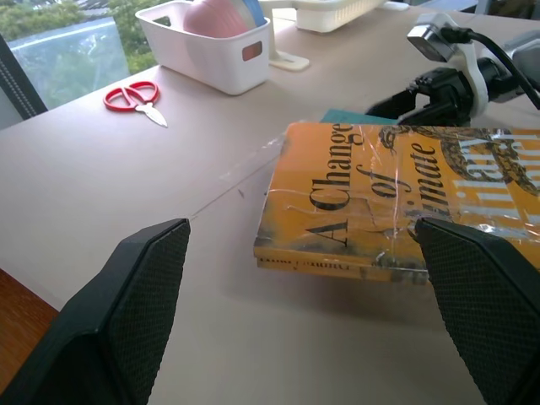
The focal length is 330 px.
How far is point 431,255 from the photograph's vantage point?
0.307 feet

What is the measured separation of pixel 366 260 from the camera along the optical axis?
213 mm

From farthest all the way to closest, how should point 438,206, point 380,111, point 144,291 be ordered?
1. point 380,111
2. point 438,206
3. point 144,291

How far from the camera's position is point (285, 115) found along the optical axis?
0.43m

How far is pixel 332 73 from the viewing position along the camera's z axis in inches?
19.85

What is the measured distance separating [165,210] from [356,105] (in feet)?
0.90

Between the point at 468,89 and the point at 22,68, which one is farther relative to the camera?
the point at 22,68

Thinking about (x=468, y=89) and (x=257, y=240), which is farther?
(x=468, y=89)

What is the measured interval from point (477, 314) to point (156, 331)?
0.235ft

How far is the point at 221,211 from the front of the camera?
32.6cm

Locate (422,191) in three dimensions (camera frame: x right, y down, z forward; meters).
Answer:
(0.112, -0.009, 0.243)

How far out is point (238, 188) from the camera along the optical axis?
1.137ft

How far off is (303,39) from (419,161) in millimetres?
437

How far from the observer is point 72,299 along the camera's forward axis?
0.06m

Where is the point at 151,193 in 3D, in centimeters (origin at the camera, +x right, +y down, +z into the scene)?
(-12.6, -1.1, 35.4)

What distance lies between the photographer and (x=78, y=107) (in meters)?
0.51

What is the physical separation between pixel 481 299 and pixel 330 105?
401 millimetres

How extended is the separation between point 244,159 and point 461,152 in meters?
0.22

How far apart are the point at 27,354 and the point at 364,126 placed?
327mm

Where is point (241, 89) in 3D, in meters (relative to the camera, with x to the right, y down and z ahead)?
(-0.040, -0.167, 0.481)

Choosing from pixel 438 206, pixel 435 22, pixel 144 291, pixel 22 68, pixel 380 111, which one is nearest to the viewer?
pixel 144 291

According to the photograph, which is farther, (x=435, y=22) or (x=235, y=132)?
(x=235, y=132)

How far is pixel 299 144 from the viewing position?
30.9 centimetres
